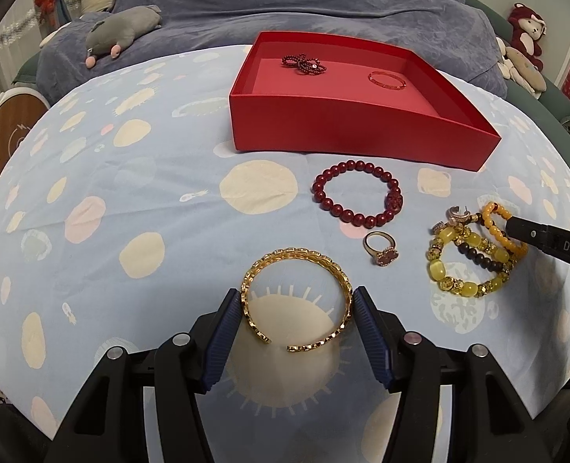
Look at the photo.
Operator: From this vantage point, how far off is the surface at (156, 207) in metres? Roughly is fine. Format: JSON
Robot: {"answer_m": 0.15}
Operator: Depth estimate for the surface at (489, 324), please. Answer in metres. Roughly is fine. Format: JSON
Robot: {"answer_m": 0.11}
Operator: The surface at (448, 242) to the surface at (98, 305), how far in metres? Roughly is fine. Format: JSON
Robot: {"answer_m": 0.24}
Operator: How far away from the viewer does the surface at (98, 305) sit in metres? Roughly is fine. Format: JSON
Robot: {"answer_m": 0.12}
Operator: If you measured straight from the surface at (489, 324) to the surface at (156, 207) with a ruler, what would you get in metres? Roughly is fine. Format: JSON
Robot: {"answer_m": 0.25}
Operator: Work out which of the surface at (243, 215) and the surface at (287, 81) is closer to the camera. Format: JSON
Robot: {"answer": "surface at (243, 215)"}
